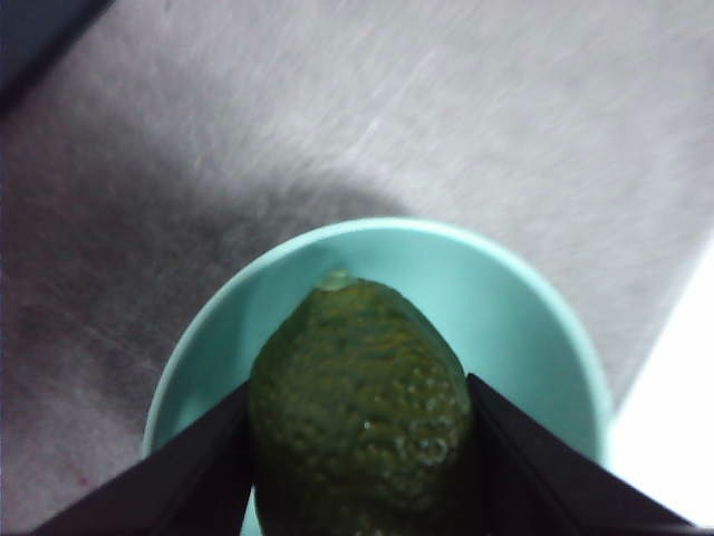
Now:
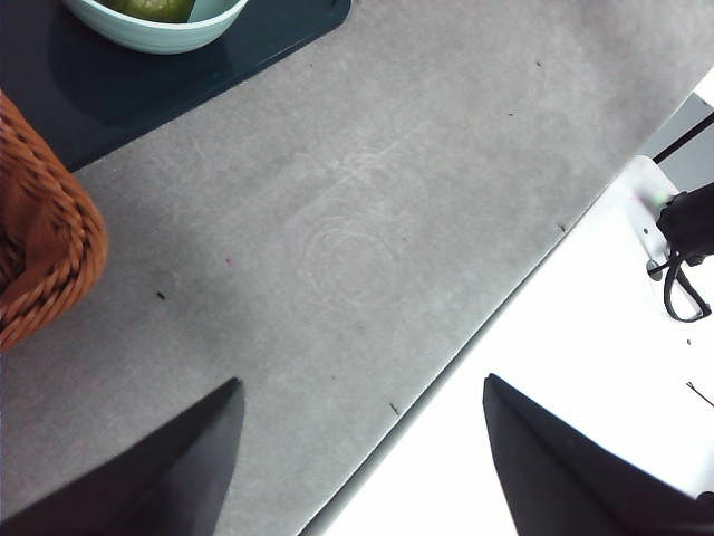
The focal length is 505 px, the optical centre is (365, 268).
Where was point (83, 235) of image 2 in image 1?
out of view
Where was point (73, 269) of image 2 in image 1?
out of view
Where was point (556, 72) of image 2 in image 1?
out of view
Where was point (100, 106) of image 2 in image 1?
out of view
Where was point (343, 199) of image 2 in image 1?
hidden
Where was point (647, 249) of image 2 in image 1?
out of view
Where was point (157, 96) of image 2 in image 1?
out of view
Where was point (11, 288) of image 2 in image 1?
out of view
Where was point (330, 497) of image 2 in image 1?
out of view
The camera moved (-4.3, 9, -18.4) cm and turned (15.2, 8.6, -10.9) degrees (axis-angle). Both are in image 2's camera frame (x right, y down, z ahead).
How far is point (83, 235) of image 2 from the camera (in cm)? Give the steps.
Match in image 1: out of view, so can't triangulate
Depth by eye ≈ 22.3 cm
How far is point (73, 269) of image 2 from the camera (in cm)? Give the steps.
Match in image 1: out of view, so can't triangulate
Depth by eye ≈ 22.0 cm
